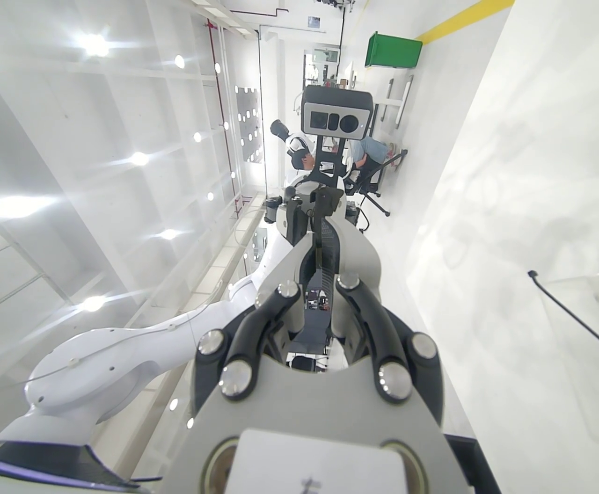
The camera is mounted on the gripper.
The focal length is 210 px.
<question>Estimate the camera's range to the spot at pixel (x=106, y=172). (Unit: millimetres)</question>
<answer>3544 mm</answer>
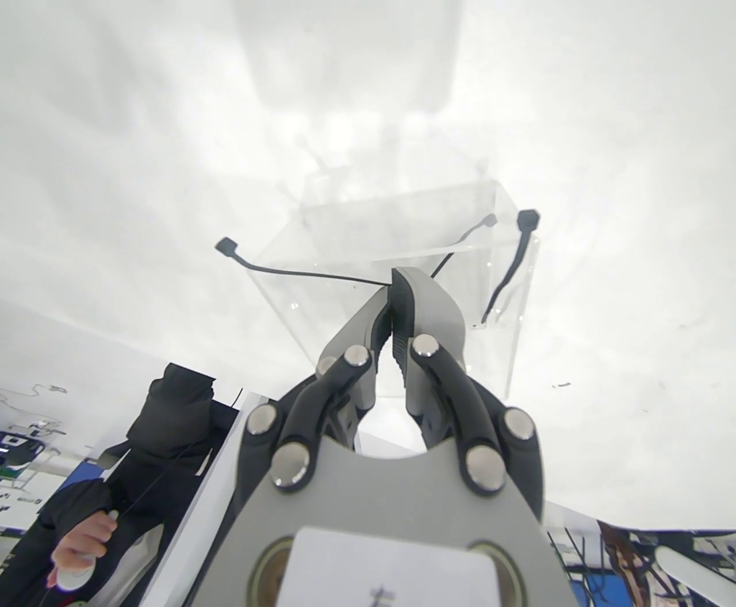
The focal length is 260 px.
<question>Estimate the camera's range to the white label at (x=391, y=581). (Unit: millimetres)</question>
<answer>43 mm</answer>
